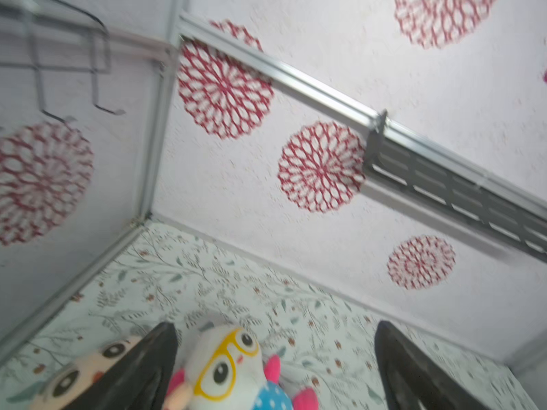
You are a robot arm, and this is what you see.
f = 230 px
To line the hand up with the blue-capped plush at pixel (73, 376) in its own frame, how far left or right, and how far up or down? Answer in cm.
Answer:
left by 21.1 centimetres, then down by 16.8 centimetres
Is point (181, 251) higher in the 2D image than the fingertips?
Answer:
yes
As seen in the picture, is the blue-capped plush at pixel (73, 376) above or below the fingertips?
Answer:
below
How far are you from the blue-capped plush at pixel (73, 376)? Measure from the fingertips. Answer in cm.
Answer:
27.9 centimetres
